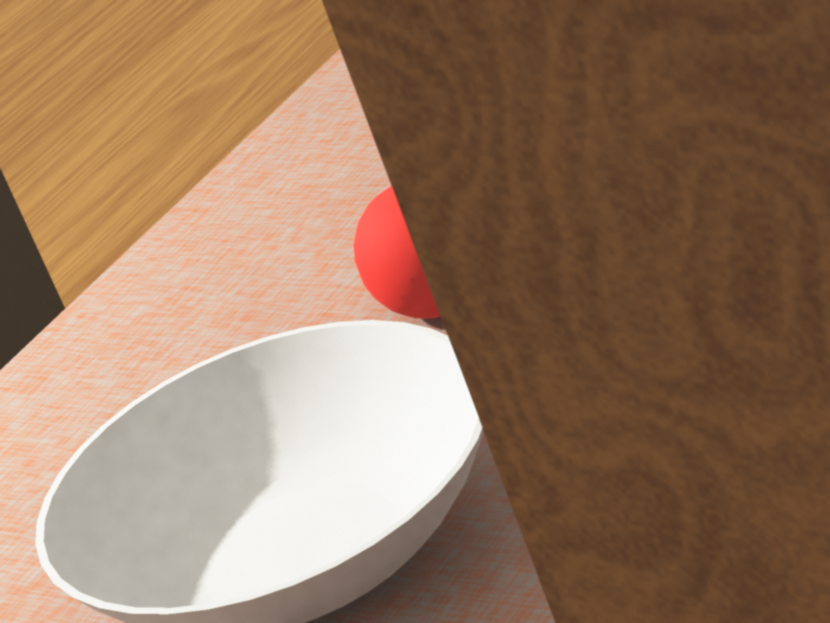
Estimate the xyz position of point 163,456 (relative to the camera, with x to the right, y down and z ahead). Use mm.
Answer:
(-100, 58, 987)

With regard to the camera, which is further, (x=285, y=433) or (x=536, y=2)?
(x=285, y=433)

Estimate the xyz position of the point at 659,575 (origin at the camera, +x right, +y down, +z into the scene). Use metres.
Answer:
(0.054, 0.058, 0.547)

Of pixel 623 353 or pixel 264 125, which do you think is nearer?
pixel 623 353

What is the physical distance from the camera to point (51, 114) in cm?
309.5

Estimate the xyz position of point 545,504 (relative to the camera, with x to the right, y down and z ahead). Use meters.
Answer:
(0.029, 0.043, 0.554)

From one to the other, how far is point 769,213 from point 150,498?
0.544m

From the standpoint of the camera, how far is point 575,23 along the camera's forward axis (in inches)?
18.36

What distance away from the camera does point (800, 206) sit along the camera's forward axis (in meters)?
0.463

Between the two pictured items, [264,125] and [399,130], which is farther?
[264,125]

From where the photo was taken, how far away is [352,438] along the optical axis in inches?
38.66

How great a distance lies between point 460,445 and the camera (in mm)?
928

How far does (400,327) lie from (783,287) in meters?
0.501

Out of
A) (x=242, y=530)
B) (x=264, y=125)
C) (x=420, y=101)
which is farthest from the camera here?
(x=264, y=125)

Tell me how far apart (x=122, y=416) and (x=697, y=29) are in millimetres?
566

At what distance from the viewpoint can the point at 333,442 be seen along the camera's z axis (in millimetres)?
985

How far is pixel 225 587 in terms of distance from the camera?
93.5 cm

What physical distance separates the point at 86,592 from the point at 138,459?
0.296 feet

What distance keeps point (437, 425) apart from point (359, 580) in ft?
0.345

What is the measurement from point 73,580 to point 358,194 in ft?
1.108

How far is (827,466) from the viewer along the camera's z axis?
499 millimetres

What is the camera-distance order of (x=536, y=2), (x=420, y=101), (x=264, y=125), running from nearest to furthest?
(x=536, y=2) < (x=420, y=101) < (x=264, y=125)

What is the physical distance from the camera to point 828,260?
0.467 meters
